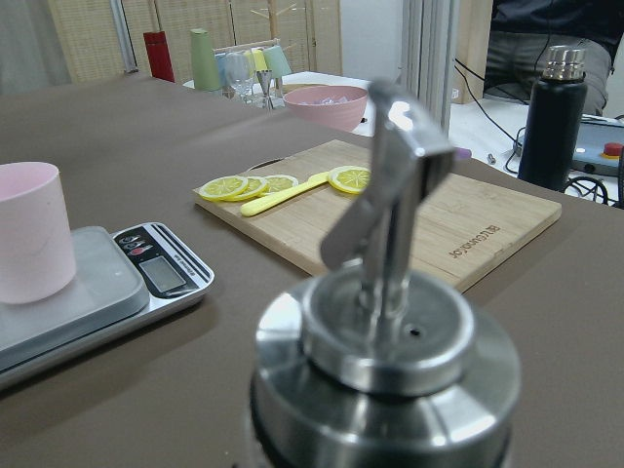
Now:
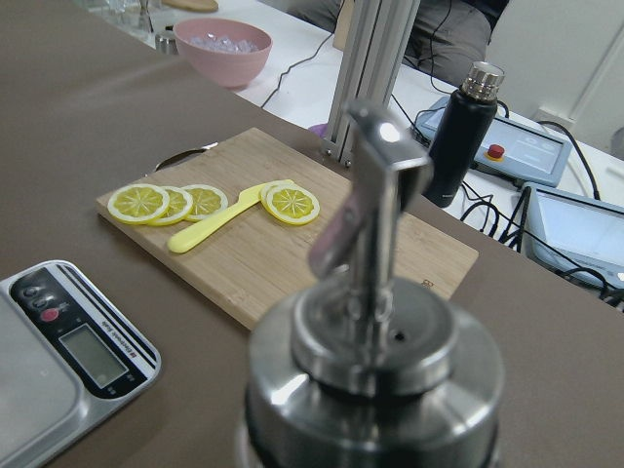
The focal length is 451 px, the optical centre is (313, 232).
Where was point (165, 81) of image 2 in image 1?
[268, 125]
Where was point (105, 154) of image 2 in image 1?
[209, 170]
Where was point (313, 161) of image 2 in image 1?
hidden
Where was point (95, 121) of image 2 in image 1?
[207, 152]
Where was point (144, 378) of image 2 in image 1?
[197, 288]
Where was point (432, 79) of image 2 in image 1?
hidden
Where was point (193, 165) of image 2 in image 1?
[276, 165]
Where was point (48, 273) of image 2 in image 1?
[143, 229]
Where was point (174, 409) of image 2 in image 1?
[222, 320]
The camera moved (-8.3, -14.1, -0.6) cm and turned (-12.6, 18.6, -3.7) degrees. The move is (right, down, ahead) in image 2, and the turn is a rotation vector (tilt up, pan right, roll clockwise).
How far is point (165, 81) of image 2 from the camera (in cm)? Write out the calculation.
Same point in image 1: (268, 125)
Lens distortion: small
With the camera's turn undone = (268, 125) rotated by (12.6, -18.6, 3.7) degrees = (110, -13)
Disparity in y = -13 − 81 = -94 px
Pixels from centre = -13 − 232 = -245 px
Depth = (focal length × move down − pixels from centre × move ahead) / disparity = (451 × (-14.1) − (-245) × (-0.6)) / (-94) = (-6359.1 − 147) / (-94) = -6506.1 / (-94) = 69.2 cm
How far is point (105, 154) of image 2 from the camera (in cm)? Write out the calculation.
Same point in image 1: (209, 170)
Lens distortion: small
With the camera's turn undone = (209, 170) rotated by (12.6, -18.6, 3.7) degrees = (31, 32)
Disparity in y = 32 − 154 = -122 px
Pixels from centre = 32 − 232 = -200 px
Depth = (focal length × move down − pixels from centre × move ahead) / disparity = (451 × (-14.1) − (-200) × (-0.6)) / (-122) = (-6359.1 − 120) / (-122) = -6479.1 / (-122) = 53.1 cm
